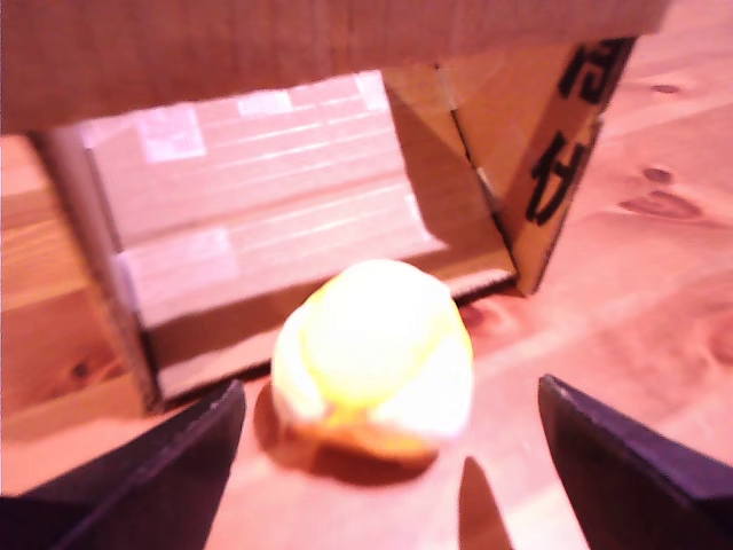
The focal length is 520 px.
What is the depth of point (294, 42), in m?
0.100
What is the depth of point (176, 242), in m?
0.175
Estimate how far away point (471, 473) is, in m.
0.158
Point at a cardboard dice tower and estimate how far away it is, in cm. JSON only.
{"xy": [218, 209], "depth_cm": 18.1}
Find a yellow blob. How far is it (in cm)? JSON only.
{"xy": [378, 320], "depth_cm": 13.5}
